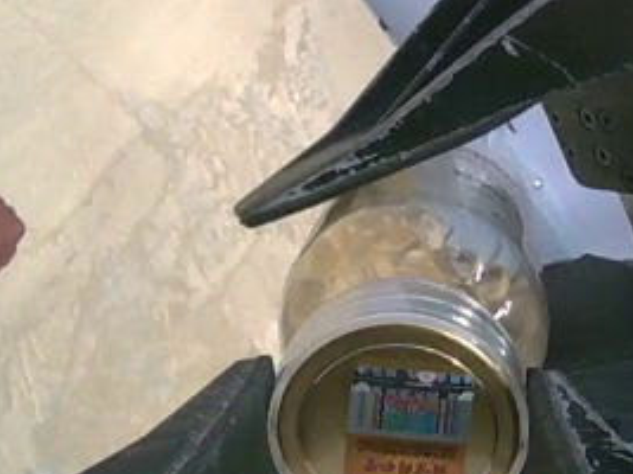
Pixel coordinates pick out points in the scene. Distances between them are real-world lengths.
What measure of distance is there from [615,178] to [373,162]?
2.53 inches

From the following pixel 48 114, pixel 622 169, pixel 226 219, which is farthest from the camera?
pixel 226 219

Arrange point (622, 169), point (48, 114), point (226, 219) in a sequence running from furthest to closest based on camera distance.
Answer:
point (226, 219)
point (48, 114)
point (622, 169)

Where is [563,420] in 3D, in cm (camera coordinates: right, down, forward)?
(3.2, 2.4, 11.7)

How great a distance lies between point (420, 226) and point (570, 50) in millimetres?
40

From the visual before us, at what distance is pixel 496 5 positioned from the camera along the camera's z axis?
7.66 inches

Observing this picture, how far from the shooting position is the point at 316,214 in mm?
492

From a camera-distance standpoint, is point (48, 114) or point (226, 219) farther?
point (226, 219)

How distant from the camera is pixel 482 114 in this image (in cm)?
17.0

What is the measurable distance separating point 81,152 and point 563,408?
0.30 m

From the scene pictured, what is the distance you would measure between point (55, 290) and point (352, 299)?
234mm

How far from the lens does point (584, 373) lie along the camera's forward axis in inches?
7.21

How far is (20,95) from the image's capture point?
368 mm

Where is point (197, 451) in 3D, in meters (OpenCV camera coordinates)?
(-0.013, 0.024, 0.106)

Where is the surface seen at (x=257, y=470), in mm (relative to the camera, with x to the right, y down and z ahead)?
(-6, 25, 99)

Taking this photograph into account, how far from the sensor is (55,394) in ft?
1.12

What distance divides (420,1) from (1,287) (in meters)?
0.41

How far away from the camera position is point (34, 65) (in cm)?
37.7

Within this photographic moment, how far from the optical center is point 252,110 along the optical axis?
0.48 metres

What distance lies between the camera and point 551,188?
72.8 centimetres

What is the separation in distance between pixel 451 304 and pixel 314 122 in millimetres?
381
